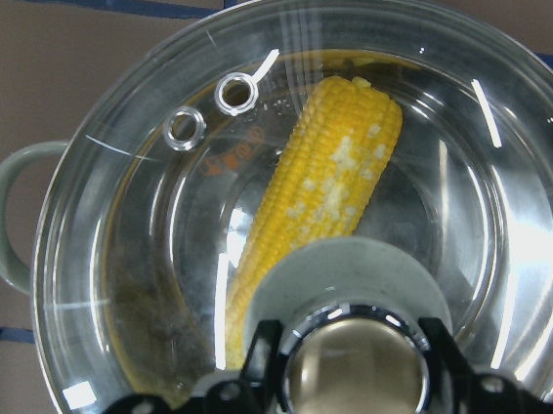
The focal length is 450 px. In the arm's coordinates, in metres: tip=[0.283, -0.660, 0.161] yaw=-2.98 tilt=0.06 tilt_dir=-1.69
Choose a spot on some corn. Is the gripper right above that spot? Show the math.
Corn: at (335, 157)
Where the gripper would land: (348, 344)
Error right in the image ≈ 0.000 m
Error up in the image ≈ 0.067 m
Image right, in the arm's axes = (cos(yaw), sin(yaw)) = (cos(-2.98), sin(-2.98)) = (-0.987, -0.161)
Image up, in the arm's axes = (-sin(yaw), cos(yaw)) = (0.161, -0.987)
Move = error right · image right + error up · image up = 0.000 · (-0.987, -0.161) + 0.067 · (0.161, -0.987) = (0.011, -0.066) m
Goal = tip + move = (0.283, -0.660) + (0.011, -0.066) = (0.294, -0.726) m
Distance to move = √(0.011² + (-0.066)²) = 0.067 m
Lined up (within 0.02 m)? 0.067 ≥ 0.02, so no
